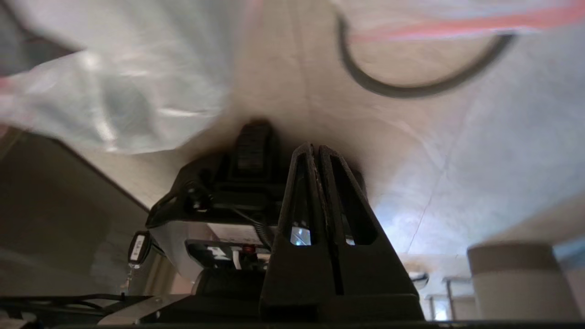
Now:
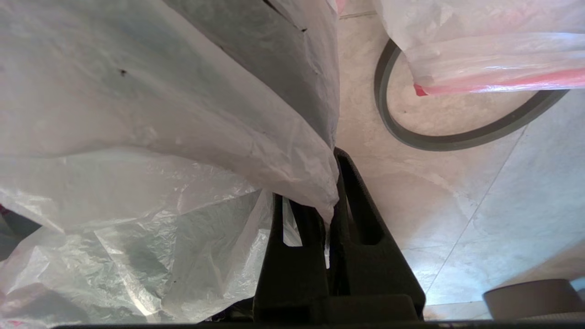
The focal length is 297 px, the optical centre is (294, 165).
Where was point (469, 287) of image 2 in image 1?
[452, 240]
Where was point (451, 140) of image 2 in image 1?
[412, 90]
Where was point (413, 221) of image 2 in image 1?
[390, 166]
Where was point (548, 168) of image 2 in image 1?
[508, 124]
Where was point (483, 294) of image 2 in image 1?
[467, 250]
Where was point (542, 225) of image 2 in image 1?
[514, 183]
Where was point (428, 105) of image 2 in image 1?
[387, 56]
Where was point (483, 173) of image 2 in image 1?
[448, 125]
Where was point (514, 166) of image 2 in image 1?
[476, 120]
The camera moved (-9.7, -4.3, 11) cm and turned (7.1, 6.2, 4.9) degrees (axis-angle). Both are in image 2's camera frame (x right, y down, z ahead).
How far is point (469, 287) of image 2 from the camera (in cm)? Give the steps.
Same point in image 1: (452, 240)
Lens distortion: small
Corrected for the turn = (452, 240) rotated by (-7.1, -6.2, -4.9) degrees = (425, 263)
Shift in x = 425 - 469 = -44 px
Pixels from centre = 425 - 294 = 131 px
Depth = (focal length * move right - pixels from centre * move ahead) / shift = (297 * (-9.7) - 131 * 11) / (-44) = (-2880.9 - 1441) / (-44) = -4321.9 / (-44) = 98.2 cm
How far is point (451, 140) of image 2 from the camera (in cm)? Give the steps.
Same point in image 1: (412, 90)
Lens distortion: small
Corrected for the turn = (412, 90) rotated by (-7.1, -6.2, -4.9) degrees = (369, 122)
Shift in x = 369 - 451 = -82 px
Pixels from centre = 369 - 294 = 75 px
Depth = (focal length * move right - pixels from centre * move ahead) / shift = (297 * (-9.7) - 75 * 11) / (-82) = (-2880.9 - 825) / (-82) = -3705.9 / (-82) = 45.2 cm
